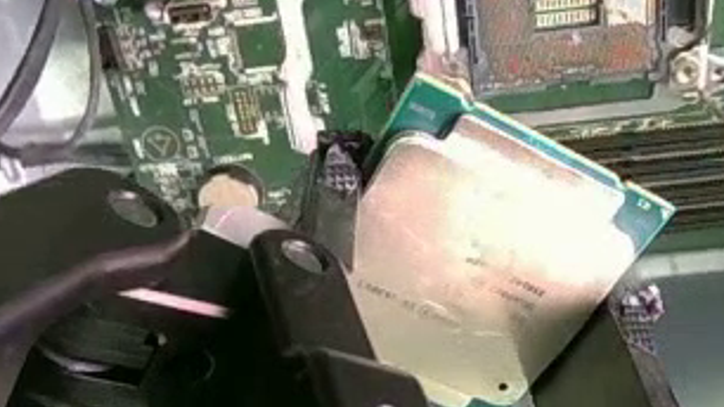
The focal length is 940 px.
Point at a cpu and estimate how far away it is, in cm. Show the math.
Position in the image: (483, 273)
Endpoints: (359, 195), (585, 321)
Size in pixels = sqrt((585 - 359)^2 + (321 - 195)^2) = 259 px
Physical size ≈ 4.3 cm
Distance from the camera = focal length * physical size / size in pixels = 940 * 4.3 / 259 = 15.6 cm
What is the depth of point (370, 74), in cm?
29.0
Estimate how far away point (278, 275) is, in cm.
10.9
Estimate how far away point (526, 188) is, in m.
0.142
